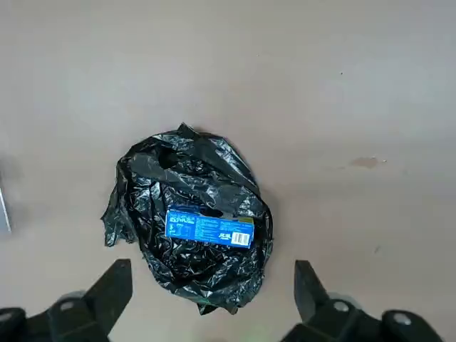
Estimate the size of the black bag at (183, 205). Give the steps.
Actual size ≈ 36.9 cm
Edge pixels: (121, 159), (264, 265)
Size in the image = sqrt((264 - 121)^2 + (265 - 159)^2) = 178 px
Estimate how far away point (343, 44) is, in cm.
54.3
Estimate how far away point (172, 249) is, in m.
0.62
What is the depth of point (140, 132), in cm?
57.8
